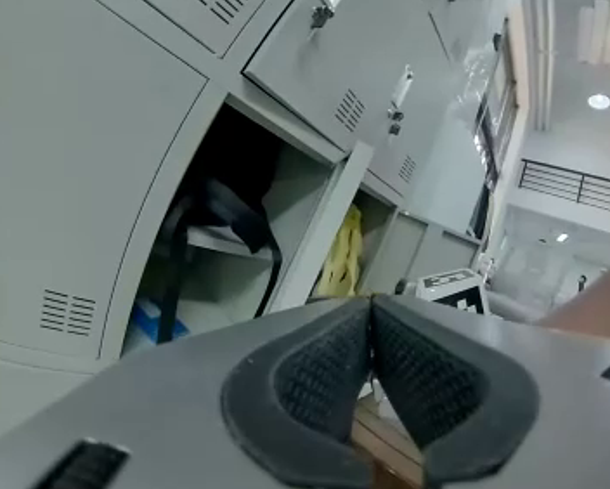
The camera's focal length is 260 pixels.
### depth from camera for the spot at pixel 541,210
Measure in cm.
452.2 cm.

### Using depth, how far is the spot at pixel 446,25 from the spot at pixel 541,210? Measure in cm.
645.6 cm.

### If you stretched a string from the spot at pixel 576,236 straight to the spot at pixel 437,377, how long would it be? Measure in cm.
731.0 cm.

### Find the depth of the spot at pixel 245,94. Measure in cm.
32.4 cm.

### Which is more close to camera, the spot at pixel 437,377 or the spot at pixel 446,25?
The spot at pixel 437,377.

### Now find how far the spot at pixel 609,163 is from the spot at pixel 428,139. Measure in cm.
677.6 cm.

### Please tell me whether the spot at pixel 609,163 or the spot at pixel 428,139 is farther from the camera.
The spot at pixel 609,163.

